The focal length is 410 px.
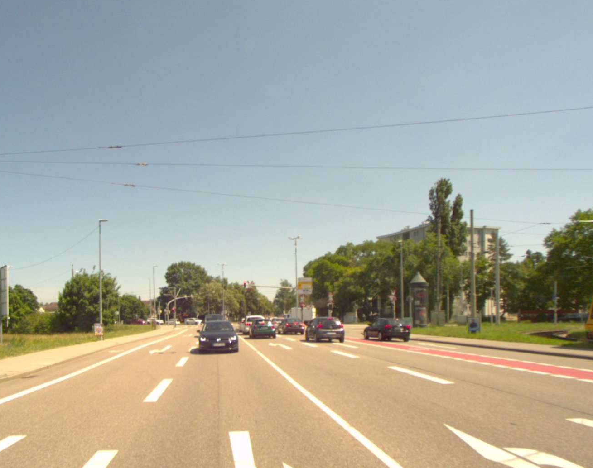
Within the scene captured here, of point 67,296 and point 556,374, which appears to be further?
point 67,296

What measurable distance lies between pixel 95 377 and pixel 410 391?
8.88 metres

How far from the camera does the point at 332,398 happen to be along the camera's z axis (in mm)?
7962

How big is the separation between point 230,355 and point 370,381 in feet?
27.8

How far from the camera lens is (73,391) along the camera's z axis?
8.77m

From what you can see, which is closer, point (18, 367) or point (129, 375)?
point (129, 375)

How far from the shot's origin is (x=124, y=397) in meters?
8.00

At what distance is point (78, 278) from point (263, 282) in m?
32.7

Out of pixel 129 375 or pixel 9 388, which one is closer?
pixel 9 388

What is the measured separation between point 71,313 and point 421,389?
214ft

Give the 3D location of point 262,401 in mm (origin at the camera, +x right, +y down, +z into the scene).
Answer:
(-668, 3258, 7709)

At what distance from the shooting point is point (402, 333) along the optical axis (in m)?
24.5

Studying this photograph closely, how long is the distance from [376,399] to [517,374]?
224 inches

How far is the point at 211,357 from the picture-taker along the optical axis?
53.7 ft

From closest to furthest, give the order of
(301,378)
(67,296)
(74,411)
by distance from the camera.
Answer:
(74,411) < (301,378) < (67,296)

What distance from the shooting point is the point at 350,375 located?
36.2ft

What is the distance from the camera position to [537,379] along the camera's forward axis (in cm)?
1069

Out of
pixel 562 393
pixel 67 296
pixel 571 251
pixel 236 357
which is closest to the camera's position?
pixel 562 393

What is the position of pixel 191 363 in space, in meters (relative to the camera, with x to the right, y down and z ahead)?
(-3.88, 4.70, 14.30)

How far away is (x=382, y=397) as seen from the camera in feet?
26.7

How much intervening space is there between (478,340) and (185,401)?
21933mm

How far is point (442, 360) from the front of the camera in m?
15.2

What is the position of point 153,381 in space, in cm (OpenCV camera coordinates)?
(-393, 397, 1035)
